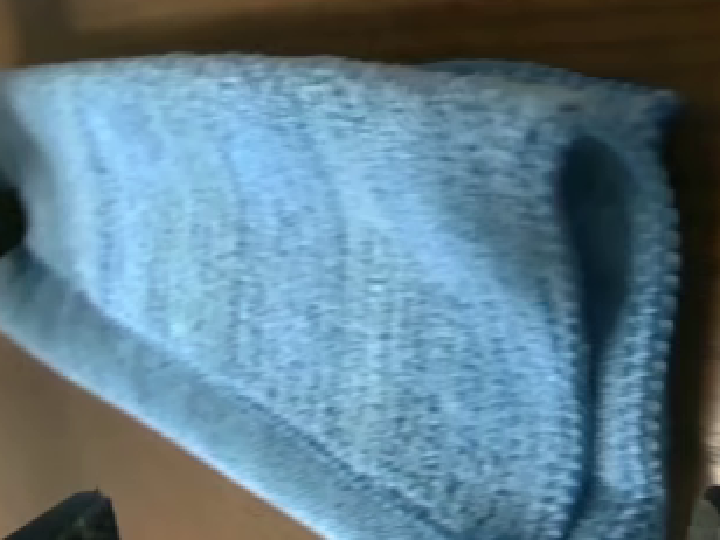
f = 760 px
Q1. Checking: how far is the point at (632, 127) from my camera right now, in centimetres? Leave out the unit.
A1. 10.0

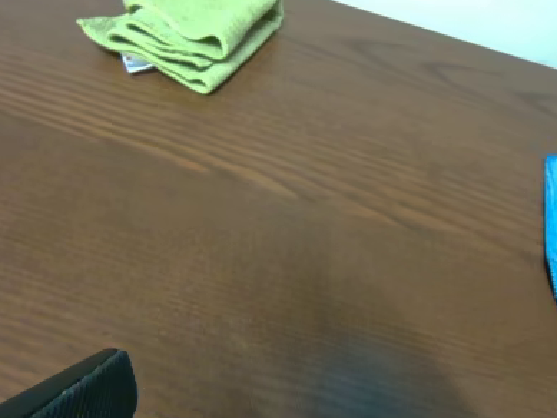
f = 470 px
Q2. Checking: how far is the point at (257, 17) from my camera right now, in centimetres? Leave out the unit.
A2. 42.1

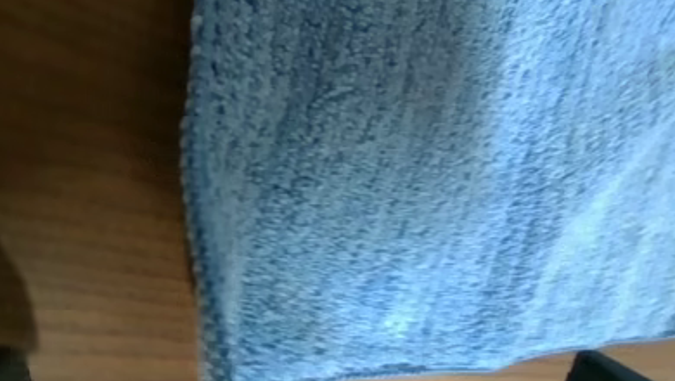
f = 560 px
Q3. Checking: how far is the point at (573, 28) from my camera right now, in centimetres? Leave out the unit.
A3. 17.1

